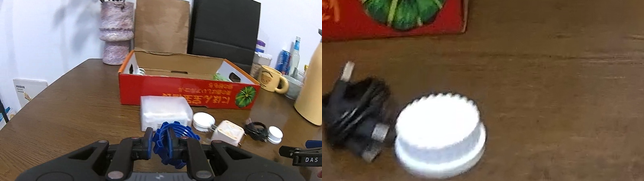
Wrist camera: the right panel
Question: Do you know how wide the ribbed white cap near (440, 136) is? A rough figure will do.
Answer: roughly 0.04 m

